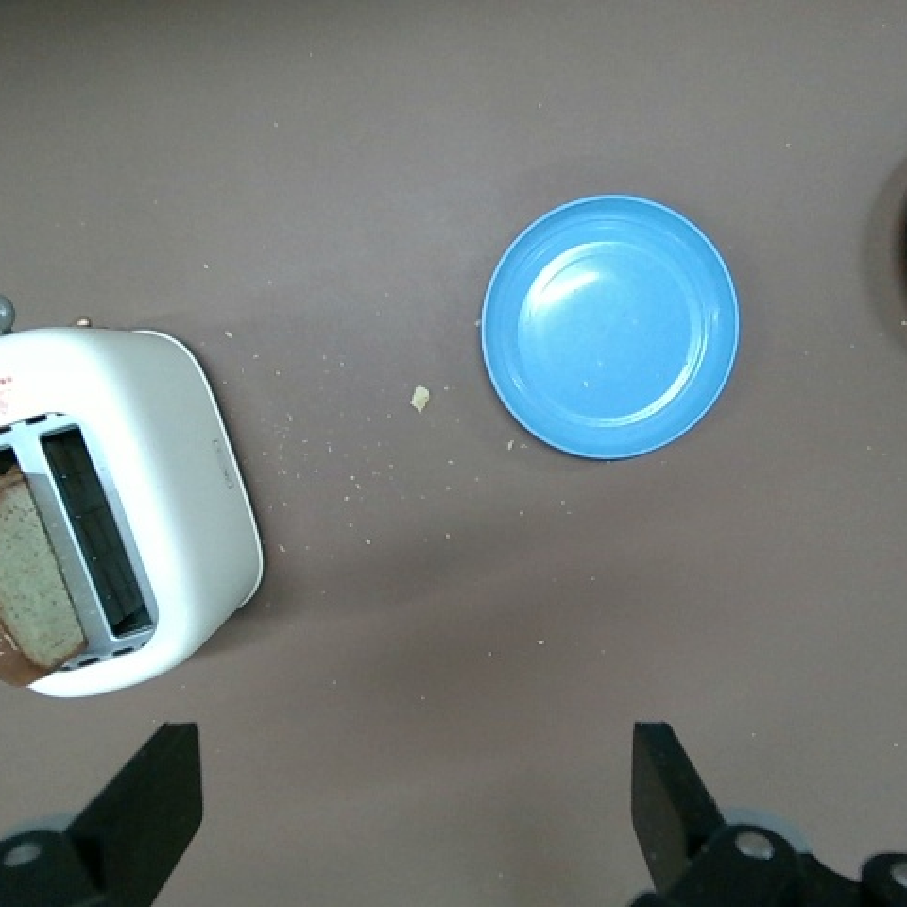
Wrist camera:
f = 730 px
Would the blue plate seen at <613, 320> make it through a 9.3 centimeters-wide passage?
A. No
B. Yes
A
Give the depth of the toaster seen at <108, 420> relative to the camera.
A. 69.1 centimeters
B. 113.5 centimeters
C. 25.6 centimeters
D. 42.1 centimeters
D
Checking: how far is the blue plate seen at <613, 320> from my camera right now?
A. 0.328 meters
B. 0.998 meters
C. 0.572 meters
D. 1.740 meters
C
